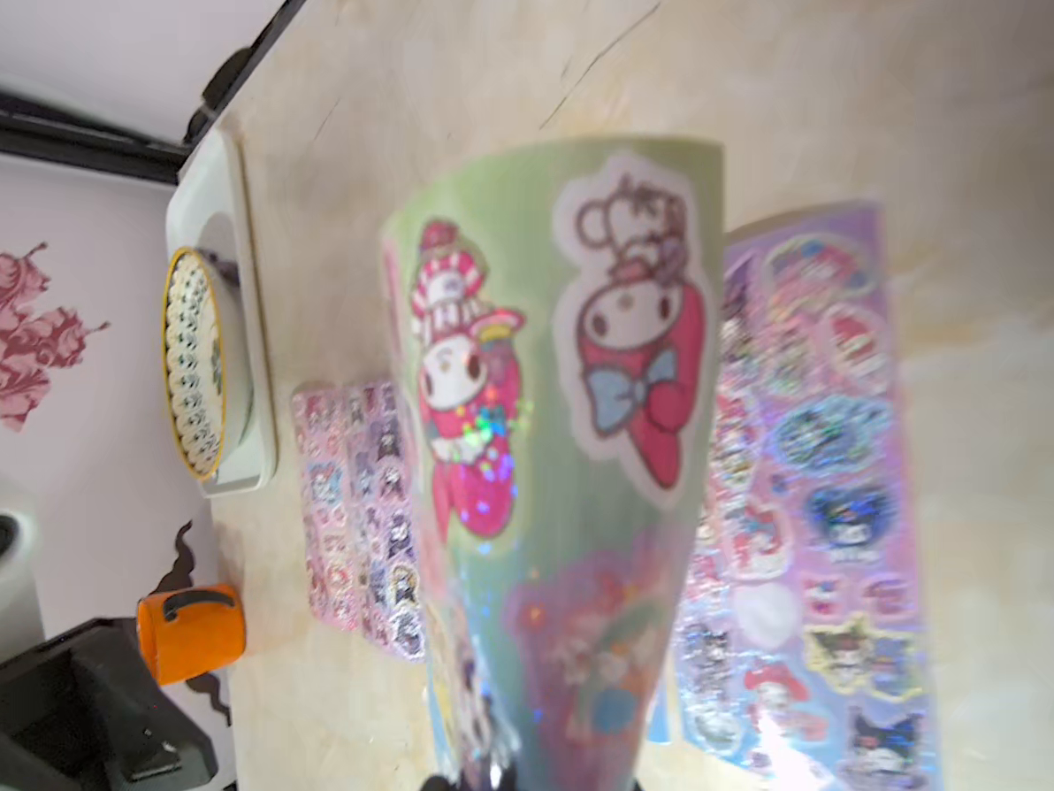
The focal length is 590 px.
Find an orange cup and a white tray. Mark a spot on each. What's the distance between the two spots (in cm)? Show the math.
Orange cup: at (189, 621), depth ~ 59.9 cm
White tray: at (207, 223), depth ~ 57.7 cm
Offset in the image plane ~ 36.6 cm
Depth offset = 59.9 - 57.7 = 2.2 cm
Straight-line distance = sqrt(offset in the image plane**2 + depth offset**2) = sqrt(36.6**2 + 2.2**2) = 36.7 cm
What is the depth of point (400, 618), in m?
0.383
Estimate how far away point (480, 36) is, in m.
0.285
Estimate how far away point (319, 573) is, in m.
0.474
